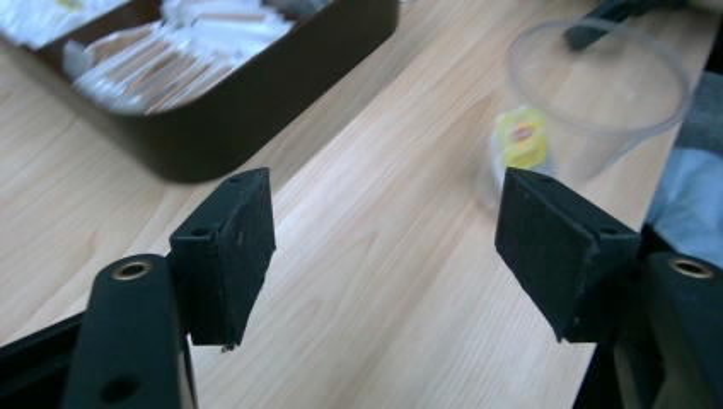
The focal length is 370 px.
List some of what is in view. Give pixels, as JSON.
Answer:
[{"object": "yellow-labelled tea bag", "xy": [520, 135]}, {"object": "cup", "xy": [589, 103]}]

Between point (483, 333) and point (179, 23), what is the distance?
26.4 cm

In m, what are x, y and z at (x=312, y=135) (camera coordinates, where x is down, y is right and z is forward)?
(-0.048, -0.034, 0.255)

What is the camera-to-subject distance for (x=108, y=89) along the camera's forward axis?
211 mm

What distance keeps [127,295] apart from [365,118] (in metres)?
0.217

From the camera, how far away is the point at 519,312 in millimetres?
192

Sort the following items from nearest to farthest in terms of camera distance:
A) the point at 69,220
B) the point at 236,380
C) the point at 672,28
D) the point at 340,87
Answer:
the point at 236,380 < the point at 69,220 < the point at 340,87 < the point at 672,28

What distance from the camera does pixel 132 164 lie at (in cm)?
24.3

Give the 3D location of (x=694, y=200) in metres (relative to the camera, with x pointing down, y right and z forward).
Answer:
(-0.004, 0.278, 0.306)

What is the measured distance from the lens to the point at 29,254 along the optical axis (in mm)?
210

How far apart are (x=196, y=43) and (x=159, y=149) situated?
7.6 cm

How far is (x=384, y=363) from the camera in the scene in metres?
0.180

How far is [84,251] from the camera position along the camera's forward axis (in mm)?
211

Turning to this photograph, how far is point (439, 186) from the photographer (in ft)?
0.764

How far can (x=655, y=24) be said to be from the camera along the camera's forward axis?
317mm

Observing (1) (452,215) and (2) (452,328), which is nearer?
(2) (452,328)

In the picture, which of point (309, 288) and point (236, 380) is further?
point (309, 288)

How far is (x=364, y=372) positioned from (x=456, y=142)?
15.7cm
